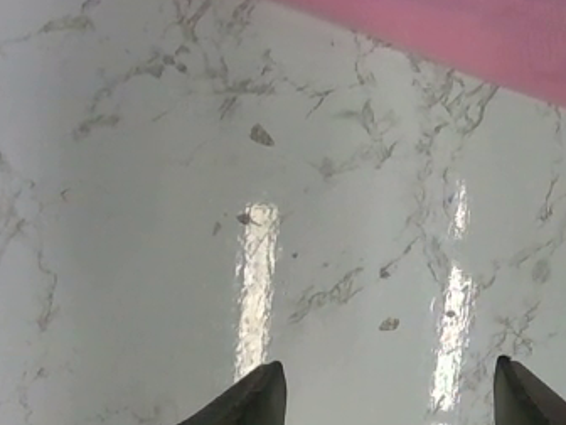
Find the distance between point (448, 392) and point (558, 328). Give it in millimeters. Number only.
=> 76
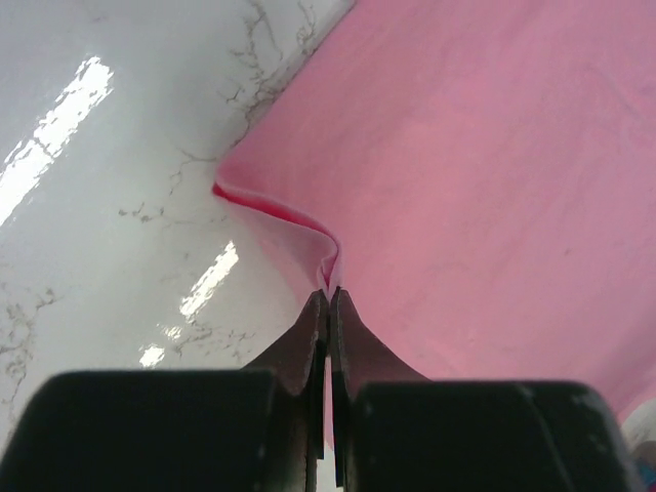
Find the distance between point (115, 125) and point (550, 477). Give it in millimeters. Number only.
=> 195
